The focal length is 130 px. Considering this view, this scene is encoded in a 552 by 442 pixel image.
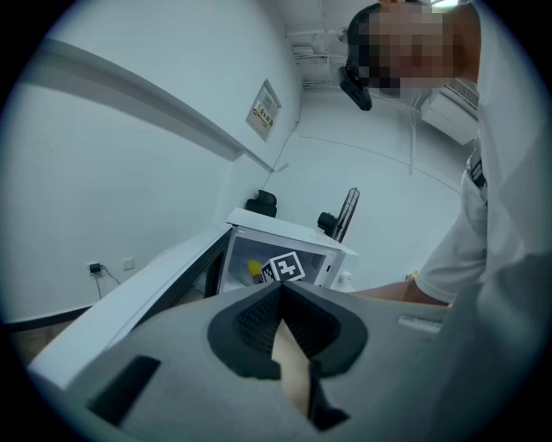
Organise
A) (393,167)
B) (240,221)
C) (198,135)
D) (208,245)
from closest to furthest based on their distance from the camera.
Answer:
(208,245)
(240,221)
(198,135)
(393,167)

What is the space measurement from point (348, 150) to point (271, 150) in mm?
1005

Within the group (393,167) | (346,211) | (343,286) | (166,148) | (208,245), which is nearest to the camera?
(208,245)

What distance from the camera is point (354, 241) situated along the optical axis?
4.778 ft

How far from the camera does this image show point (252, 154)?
1259mm

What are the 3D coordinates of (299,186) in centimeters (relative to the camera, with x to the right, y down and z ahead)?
(28.4, -43.2, 169.8)

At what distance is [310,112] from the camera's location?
63.24 inches

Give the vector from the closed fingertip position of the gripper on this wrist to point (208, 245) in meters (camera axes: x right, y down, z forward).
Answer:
(-0.103, -0.018, 0.053)

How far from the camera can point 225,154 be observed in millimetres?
1104

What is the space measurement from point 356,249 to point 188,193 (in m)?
1.856

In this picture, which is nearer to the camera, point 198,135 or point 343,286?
point 343,286

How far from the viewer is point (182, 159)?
76.8 centimetres

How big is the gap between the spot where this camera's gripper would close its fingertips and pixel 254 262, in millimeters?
401

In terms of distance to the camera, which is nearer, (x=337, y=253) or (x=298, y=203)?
(x=337, y=253)

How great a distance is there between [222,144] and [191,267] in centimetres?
123.6

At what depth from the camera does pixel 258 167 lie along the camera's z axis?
1.480m

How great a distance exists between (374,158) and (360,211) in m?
0.725

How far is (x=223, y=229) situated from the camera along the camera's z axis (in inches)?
9.63

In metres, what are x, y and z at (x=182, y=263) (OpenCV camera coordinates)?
(-0.094, 0.044, 0.107)

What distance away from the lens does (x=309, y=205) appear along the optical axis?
5.433ft

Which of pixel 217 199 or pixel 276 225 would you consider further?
pixel 217 199

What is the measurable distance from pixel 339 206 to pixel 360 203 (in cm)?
26.1

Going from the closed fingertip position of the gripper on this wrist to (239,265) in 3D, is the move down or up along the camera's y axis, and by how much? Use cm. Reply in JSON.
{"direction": "down", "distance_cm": 13.1}

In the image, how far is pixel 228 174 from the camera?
1.229 m

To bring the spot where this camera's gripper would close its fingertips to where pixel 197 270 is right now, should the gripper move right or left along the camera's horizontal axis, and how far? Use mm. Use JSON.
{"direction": "left", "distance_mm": 100}

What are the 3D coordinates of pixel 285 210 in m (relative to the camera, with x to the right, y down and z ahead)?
(0.103, -0.123, 1.767)

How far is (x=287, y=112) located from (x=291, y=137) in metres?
0.354
